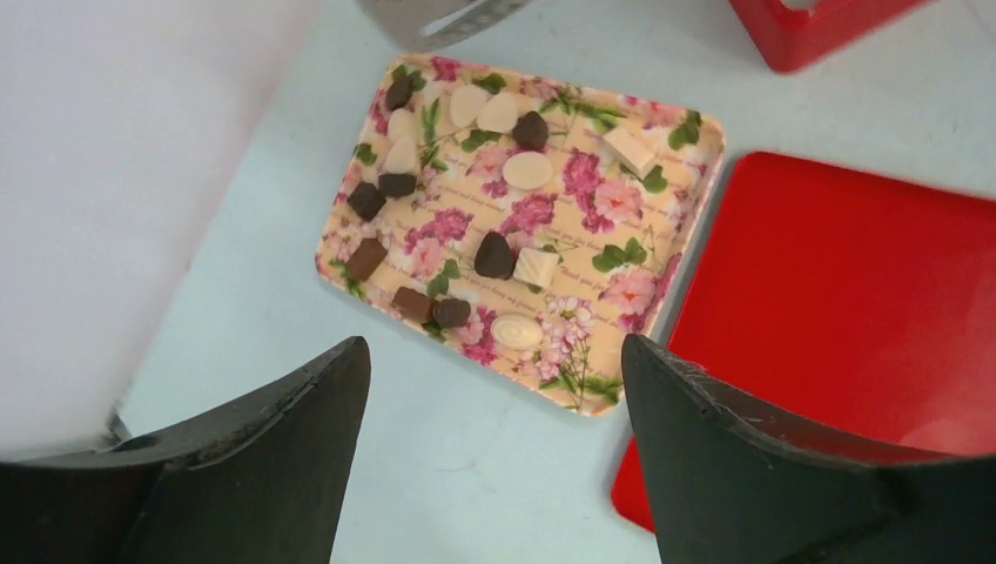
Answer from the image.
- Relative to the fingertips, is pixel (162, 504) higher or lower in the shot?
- Lower.
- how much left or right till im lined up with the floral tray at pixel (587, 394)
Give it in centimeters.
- 6 cm to the right.
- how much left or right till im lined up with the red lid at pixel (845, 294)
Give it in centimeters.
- 20 cm to the right.
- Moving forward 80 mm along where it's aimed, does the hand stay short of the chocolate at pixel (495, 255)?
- Yep.
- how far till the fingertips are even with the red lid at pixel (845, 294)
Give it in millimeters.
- Around 99 mm.
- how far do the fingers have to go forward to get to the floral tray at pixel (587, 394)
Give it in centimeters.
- Around 8 cm.
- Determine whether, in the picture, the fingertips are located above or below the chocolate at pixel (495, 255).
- Below.
